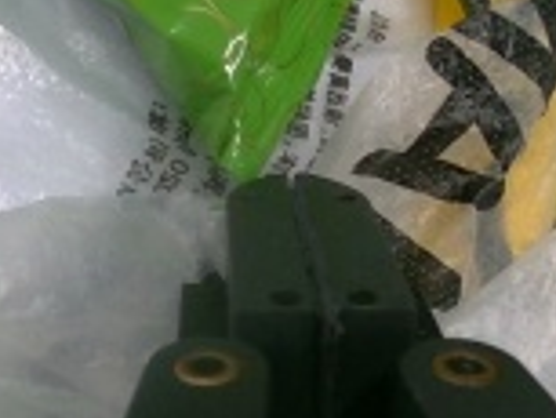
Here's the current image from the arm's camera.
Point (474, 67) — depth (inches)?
Measured from the camera, point (474, 67) is 5.1 inches away.
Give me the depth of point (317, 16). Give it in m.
The z-distance from the camera to point (317, 16) is 0.118 metres.
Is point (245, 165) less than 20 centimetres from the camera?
yep
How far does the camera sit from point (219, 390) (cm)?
Looking through the camera, point (219, 390) is about 6.7 centimetres away.
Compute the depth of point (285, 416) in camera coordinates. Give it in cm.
Point (285, 416) appears at a camera distance of 7.7 centimetres.
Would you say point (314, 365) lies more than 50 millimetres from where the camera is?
yep
